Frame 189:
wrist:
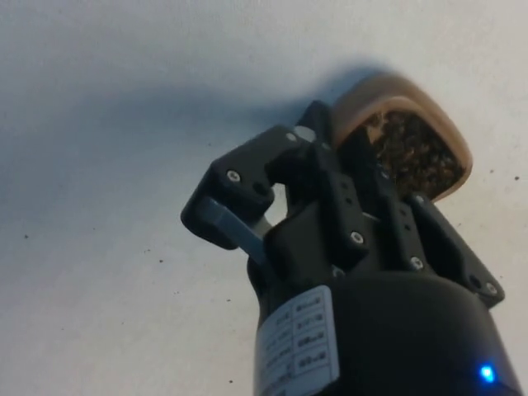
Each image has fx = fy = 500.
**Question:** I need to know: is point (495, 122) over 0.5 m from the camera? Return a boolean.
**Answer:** false

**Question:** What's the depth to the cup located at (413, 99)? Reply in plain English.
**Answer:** From the viewpoint of this photo, the cup located at (413, 99) is 0.241 m away.

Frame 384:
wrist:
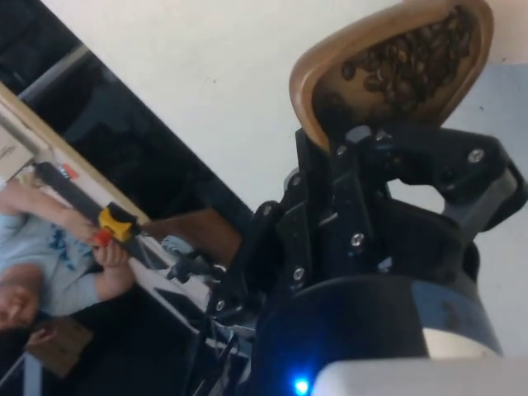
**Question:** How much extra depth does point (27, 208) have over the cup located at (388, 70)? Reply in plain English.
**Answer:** The distance from the camera to point (27, 208) exceeds that to the cup located at (388, 70) by 1.318 m.

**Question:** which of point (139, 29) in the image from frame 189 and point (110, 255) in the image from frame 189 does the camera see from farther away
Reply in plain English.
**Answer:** Of the pair point (139, 29) in the image from frame 189 and point (110, 255) in the image from frame 189, the one farther out is point (110, 255) in the image from frame 189.

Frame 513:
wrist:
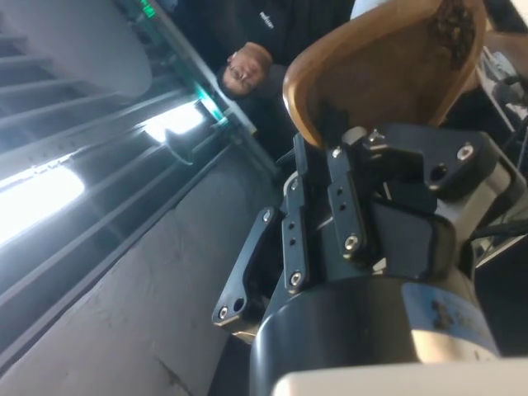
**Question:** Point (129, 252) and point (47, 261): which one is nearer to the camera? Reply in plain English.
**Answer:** In the comparison between point (129, 252) and point (47, 261), the closer to the camera is point (47, 261).

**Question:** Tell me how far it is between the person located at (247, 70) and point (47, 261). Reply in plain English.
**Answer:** The Euclidean distance from the person located at (247, 70) to point (47, 261) measures 1.152 m.

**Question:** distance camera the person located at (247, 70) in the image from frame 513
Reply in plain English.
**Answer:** From the lens, the person located at (247, 70) in the image from frame 513 is about 2.088 m away.

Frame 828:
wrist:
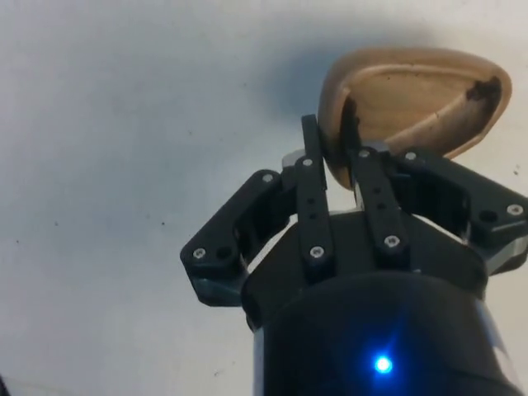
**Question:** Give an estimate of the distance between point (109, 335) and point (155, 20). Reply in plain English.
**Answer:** Point (155, 20) lies at a distance from point (109, 335) of about 0.319 m.

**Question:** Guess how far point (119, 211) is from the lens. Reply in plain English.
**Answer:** The depth of point (119, 211) is 0.373 m.

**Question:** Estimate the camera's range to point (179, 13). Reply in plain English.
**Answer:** The distance between the camera and point (179, 13) comes out to 0.273 m.

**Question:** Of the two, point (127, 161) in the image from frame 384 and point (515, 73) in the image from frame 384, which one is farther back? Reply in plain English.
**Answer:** Comparing point (127, 161) in the image from frame 384 with point (515, 73) in the image from frame 384, the object at greater depth is point (127, 161) in the image from frame 384.

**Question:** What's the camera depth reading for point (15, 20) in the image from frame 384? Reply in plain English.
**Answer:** The picture puts point (15, 20) in the image from frame 384 at a depth of 1.482 m.

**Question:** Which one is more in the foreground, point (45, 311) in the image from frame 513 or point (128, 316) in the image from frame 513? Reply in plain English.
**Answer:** Out of point (45, 311) in the image from frame 513 and point (128, 316) in the image from frame 513, closest to the camera is point (45, 311) in the image from frame 513.

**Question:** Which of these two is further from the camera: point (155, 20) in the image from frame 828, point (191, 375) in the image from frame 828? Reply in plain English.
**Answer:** Of point (155, 20) in the image from frame 828 and point (191, 375) in the image from frame 828, the more distant from the viewpoint is point (191, 375) in the image from frame 828.

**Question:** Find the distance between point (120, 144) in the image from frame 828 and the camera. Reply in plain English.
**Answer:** The depth at point (120, 144) in the image from frame 828 is 0.332 m.

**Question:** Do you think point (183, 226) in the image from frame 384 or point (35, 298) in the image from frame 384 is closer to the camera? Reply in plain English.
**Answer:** Of the two, point (183, 226) in the image from frame 384 and point (35, 298) in the image from frame 384, the one nearest the camera is point (183, 226) in the image from frame 384.

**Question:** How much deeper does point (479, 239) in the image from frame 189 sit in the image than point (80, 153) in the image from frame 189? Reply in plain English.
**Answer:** Along the optical axis, point (479, 239) in the image from frame 189 is offset behind point (80, 153) in the image from frame 189 by 0.090 m.

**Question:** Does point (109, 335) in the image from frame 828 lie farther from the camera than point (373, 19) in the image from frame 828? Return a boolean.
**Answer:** true

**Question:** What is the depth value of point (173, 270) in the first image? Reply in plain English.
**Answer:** The distance from the camera to point (173, 270) in the first image is 0.334 m.

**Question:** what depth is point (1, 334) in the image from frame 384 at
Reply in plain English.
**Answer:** The z-distance from the camera to point (1, 334) in the image from frame 384 is 1.526 m.

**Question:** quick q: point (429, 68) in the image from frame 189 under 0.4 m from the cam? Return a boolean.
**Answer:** true

